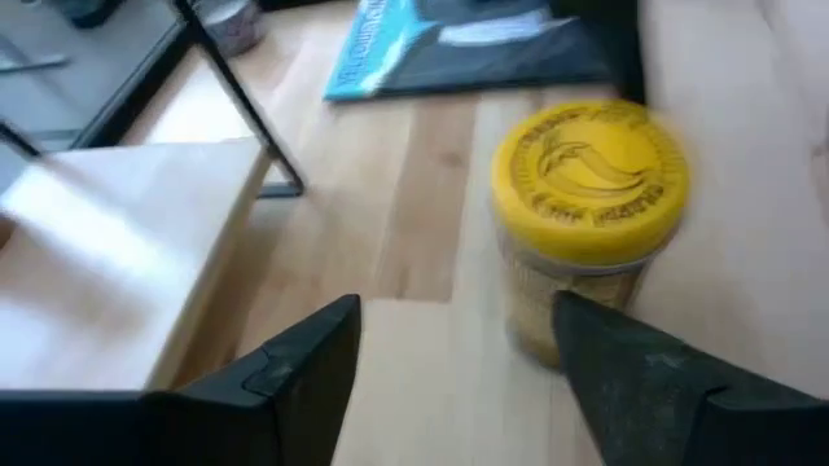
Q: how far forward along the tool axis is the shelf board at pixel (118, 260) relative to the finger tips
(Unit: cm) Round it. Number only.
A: 11
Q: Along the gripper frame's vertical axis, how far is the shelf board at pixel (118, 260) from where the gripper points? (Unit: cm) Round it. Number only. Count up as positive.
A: -3
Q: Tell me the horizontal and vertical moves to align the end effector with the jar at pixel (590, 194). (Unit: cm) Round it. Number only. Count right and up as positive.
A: +3, +3
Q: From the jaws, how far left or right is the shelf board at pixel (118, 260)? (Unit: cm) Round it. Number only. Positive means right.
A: -17
